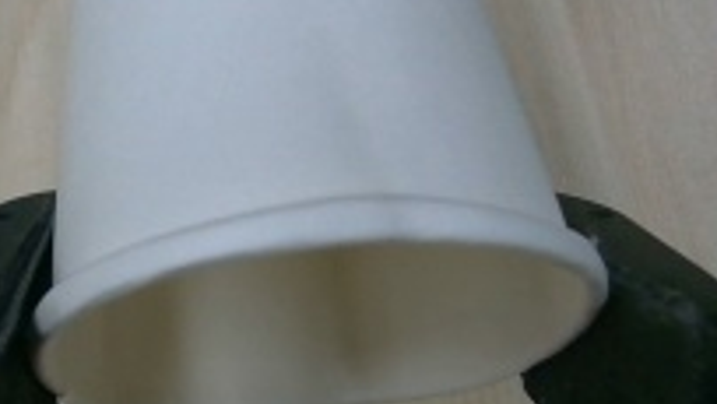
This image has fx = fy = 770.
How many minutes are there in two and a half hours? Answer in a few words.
150 minutes
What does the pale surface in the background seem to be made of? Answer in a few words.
Light-coloured wood
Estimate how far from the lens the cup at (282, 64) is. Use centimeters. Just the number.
5.9
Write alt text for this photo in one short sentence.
A plain white cup sits between two dark gripper fingers, with its open rim facing the camera.
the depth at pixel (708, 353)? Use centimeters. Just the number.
6.9
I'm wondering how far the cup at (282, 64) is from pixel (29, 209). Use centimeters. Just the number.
3.9
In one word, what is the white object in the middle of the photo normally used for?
Drinking
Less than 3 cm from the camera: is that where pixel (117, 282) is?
no
